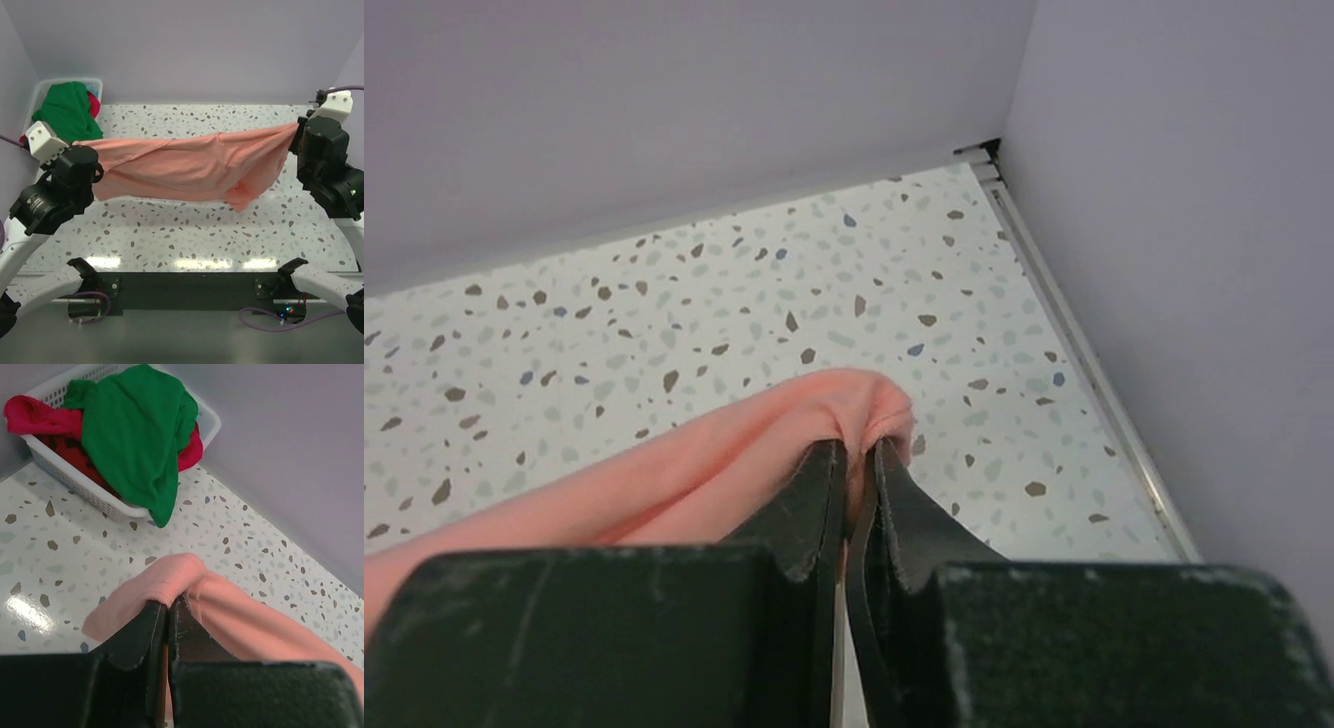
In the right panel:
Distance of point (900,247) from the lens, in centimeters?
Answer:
Close to 67.3 cm.
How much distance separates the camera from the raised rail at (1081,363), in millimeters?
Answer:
It's about 624 mm away.
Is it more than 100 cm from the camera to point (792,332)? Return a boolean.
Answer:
False
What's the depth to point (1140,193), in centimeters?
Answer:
Depth: 52.7 cm.
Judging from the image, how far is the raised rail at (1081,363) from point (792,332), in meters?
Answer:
The distance is about 0.305 m.
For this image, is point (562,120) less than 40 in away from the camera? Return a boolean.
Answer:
True
